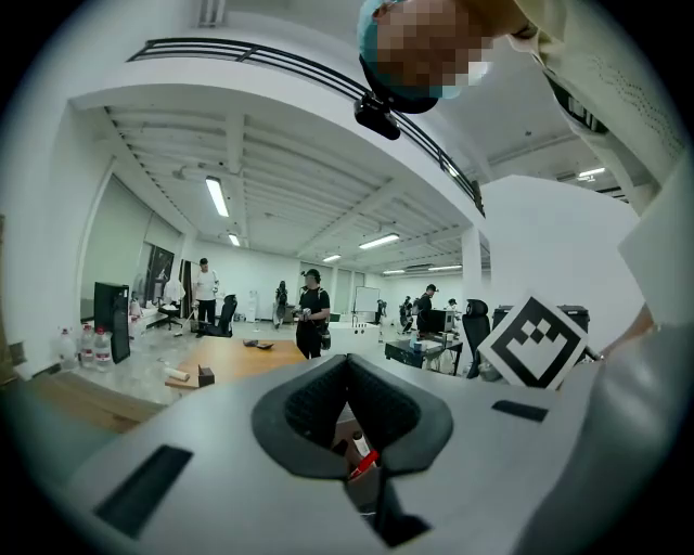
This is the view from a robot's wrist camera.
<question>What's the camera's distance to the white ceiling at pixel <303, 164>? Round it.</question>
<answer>roughly 185 centimetres</answer>
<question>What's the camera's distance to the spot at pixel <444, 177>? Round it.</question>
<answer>roughly 188 centimetres</answer>
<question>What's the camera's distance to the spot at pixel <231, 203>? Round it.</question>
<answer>roughly 277 centimetres</answer>
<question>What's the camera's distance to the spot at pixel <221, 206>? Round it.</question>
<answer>roughly 228 centimetres</answer>
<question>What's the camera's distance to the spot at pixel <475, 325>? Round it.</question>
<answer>roughly 125 centimetres</answer>
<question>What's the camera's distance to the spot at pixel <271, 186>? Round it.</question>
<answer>roughly 234 centimetres</answer>
